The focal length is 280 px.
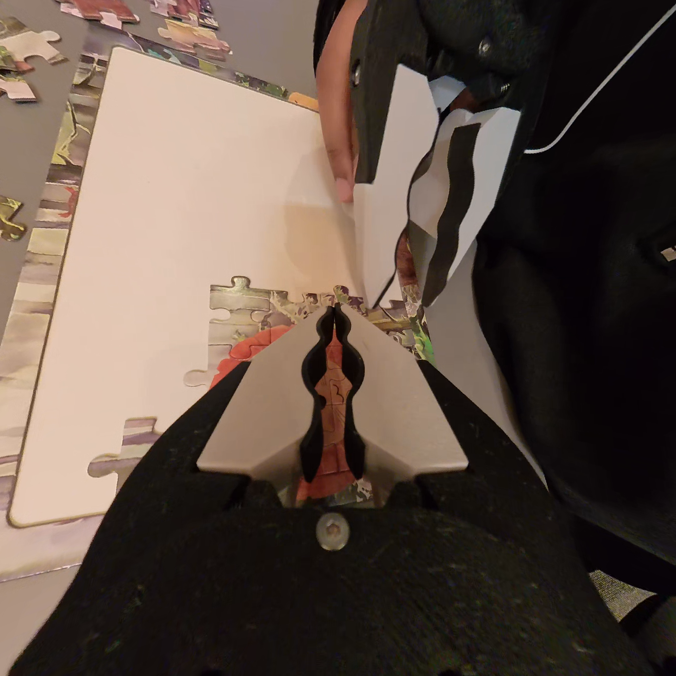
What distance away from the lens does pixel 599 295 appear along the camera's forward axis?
17.0 centimetres

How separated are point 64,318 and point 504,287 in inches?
10.33

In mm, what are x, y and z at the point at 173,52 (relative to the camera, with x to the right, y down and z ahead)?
(-115, -199, 198)

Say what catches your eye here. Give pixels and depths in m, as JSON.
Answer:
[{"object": "white puzzle tray", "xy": [183, 183], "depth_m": 0.168}]

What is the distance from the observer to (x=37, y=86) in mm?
155

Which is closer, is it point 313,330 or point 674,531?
point 313,330

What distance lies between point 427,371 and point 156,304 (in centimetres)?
13.1

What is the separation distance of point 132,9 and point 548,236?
334mm

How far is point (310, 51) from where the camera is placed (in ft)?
0.857

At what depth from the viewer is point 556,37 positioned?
0.122 metres

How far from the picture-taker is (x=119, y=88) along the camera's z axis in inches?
6.82

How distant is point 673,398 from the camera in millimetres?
135

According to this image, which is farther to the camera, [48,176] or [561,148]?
[561,148]

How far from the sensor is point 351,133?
0.142 metres

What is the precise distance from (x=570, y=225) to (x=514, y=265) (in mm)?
39

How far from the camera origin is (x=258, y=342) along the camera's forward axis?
153 millimetres

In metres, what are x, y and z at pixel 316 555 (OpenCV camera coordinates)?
(-0.004, 0.036, 0.047)

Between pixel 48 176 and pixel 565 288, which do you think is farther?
pixel 565 288
